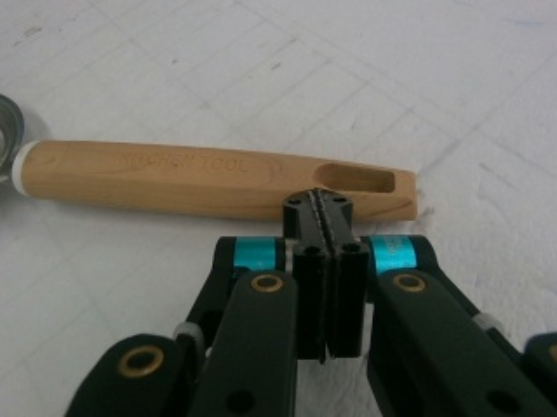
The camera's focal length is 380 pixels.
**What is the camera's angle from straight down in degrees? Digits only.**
29

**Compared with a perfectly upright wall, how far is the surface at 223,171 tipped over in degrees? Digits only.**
80

